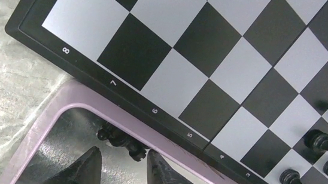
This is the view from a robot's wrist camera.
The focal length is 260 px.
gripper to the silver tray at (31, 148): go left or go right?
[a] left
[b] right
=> a
